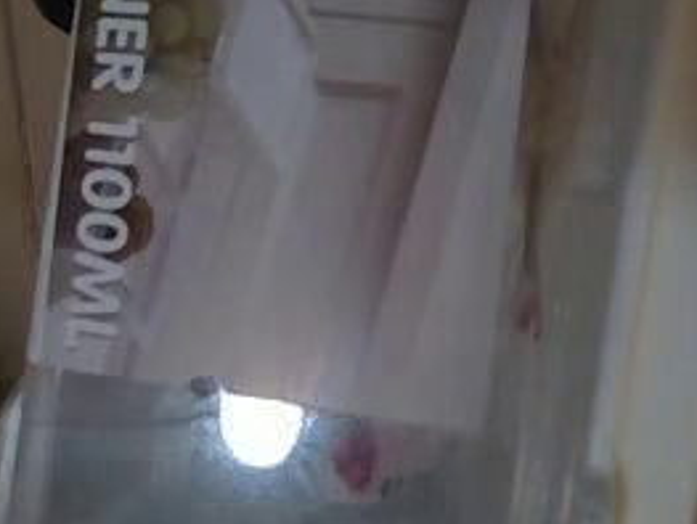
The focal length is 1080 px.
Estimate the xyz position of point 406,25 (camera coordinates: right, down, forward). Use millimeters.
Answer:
(5, -19, 87)

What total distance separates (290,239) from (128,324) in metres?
0.017

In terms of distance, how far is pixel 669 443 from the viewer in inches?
2.62

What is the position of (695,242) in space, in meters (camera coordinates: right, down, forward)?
(0.020, -0.001, 0.064)

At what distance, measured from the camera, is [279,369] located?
0.098m

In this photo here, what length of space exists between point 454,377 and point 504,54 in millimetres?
29

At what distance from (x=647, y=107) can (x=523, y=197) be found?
1.00 inches

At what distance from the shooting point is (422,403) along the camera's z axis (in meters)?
0.097

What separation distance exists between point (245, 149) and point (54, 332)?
1.02 inches

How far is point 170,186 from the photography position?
3.65 inches

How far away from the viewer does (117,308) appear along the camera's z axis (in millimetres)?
98

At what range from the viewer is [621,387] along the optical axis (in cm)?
6.6

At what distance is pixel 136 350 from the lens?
99 millimetres

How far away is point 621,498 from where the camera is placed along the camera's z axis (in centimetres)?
6.7
